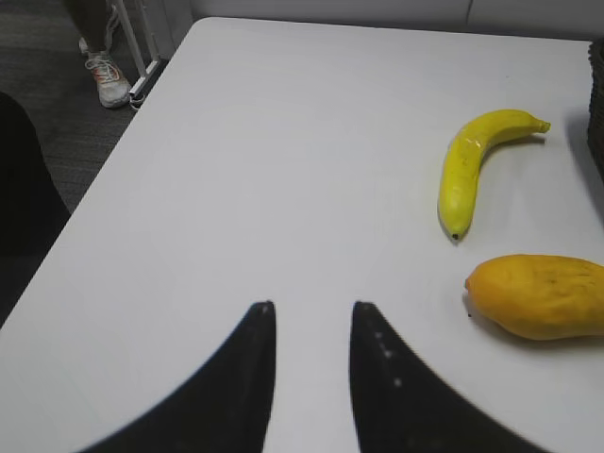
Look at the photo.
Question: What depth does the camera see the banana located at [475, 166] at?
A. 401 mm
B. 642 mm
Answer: A

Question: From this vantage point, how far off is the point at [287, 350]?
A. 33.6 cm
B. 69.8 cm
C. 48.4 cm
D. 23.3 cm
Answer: A

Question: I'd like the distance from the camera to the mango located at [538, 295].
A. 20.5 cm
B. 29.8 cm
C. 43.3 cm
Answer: B

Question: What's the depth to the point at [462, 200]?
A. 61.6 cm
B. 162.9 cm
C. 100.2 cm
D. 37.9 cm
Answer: D

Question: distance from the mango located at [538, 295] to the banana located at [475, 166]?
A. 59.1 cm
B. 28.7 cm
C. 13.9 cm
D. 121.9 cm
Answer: C

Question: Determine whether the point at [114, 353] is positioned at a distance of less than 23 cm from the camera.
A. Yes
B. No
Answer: B

